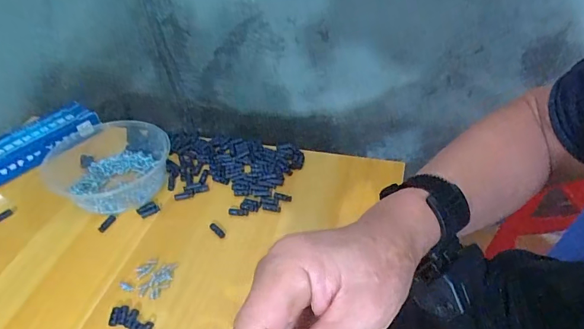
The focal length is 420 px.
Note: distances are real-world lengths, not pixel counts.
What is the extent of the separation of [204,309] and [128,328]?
72 millimetres

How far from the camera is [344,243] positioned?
0.220 meters

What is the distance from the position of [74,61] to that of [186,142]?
0.302m

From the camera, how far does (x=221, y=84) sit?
97.5 cm

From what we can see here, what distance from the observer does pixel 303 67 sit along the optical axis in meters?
0.883

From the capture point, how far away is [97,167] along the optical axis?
1.915 ft

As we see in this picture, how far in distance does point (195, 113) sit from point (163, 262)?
1.905ft

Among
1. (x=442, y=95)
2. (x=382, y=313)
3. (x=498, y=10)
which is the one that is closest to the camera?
(x=382, y=313)

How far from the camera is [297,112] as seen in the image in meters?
0.997

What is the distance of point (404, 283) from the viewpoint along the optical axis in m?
0.221

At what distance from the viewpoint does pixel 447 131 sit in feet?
3.219

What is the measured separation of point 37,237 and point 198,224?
0.184 metres

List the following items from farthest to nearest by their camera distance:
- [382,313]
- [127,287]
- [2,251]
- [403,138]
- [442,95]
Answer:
[403,138] > [442,95] > [2,251] > [127,287] > [382,313]

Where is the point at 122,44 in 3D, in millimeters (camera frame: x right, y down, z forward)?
(-309, -220, 849)

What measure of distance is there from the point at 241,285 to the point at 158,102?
61.1cm

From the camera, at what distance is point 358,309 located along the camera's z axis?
0.203 m

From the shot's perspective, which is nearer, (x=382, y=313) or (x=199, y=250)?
(x=382, y=313)

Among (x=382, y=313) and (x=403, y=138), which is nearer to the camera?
(x=382, y=313)

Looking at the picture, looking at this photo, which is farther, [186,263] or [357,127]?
[357,127]

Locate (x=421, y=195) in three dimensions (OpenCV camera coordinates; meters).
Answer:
(0.089, 0.021, 0.275)

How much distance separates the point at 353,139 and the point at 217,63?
356 mm

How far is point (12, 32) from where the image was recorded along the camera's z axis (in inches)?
28.14

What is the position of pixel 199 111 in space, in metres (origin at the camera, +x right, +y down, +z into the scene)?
(-0.205, -0.118, 1.005)
